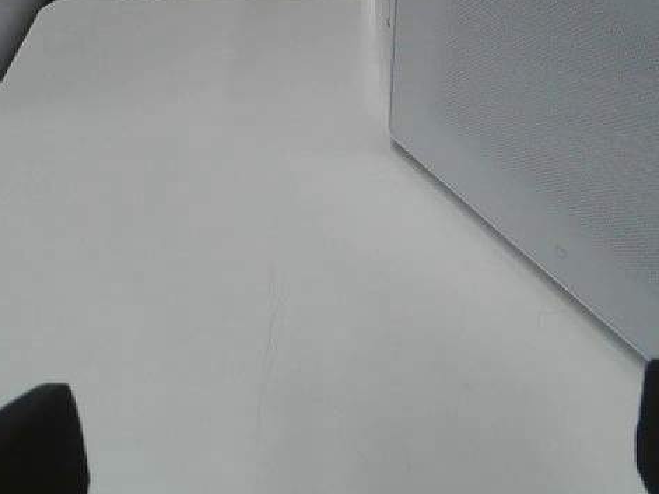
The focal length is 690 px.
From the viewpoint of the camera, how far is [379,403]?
408 millimetres

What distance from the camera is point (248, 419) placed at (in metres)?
0.41

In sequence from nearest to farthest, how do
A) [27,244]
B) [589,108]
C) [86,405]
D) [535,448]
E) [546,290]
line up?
[589,108] < [535,448] < [86,405] < [546,290] < [27,244]

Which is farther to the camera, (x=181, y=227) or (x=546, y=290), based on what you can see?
(x=181, y=227)

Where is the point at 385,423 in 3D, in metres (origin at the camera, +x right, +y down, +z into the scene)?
(0.033, 0.103, 0.400)

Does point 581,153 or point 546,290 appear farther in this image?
point 546,290

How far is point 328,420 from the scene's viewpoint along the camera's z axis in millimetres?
403

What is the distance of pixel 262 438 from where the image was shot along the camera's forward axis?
15.65 inches

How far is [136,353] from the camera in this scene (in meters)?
0.44

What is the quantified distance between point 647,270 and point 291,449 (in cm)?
22.1

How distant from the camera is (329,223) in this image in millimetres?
506

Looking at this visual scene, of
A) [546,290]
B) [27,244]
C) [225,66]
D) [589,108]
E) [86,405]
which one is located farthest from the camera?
[225,66]

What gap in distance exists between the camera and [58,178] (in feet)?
1.80

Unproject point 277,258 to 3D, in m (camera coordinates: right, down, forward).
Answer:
(-0.036, 0.008, 0.486)

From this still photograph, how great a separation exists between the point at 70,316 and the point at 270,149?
0.20 metres

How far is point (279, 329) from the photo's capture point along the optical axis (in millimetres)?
447

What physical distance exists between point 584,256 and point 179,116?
1.159 feet

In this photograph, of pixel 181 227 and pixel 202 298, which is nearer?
pixel 202 298

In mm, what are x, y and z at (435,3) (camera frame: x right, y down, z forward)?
(67, -152, 431)

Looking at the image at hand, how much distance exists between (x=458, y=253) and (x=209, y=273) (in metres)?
0.17

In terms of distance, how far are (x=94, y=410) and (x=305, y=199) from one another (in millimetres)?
208

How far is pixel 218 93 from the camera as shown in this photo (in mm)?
612

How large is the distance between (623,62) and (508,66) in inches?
3.20
